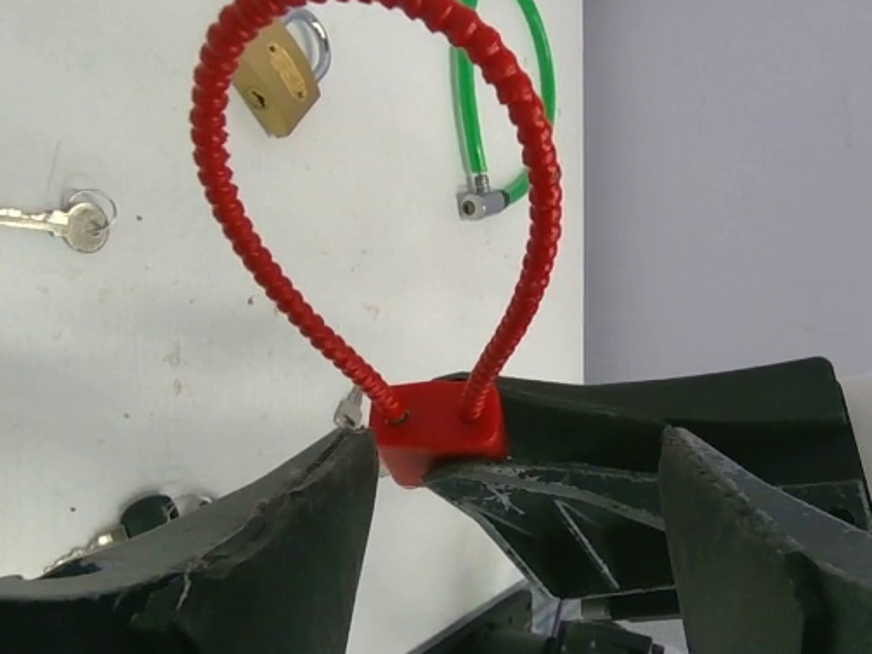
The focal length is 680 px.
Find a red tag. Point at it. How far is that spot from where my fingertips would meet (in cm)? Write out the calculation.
Where the fingertips would meet: at (516, 441), depth ~ 14.9 cm
Red tag: at (432, 438), depth ~ 16.7 cm
Ahead = object depth - fingertip depth = 16.7 - 14.9 = 1.8 cm
Right of the fingertips ~ -2.1 cm
Down from the fingertips ~ 0.1 cm
Total distance = sqrt(ahead**2 + right**2 + down**2) = sqrt(1.8**2 + (-2.1)**2 + 0.1**2) = 2.8 cm
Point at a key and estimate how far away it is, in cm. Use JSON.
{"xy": [82, 226], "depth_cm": 26.8}
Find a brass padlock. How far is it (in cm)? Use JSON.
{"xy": [274, 78], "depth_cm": 34.0}
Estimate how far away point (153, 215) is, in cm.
29.8
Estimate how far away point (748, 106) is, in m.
0.76
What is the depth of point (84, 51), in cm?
27.0
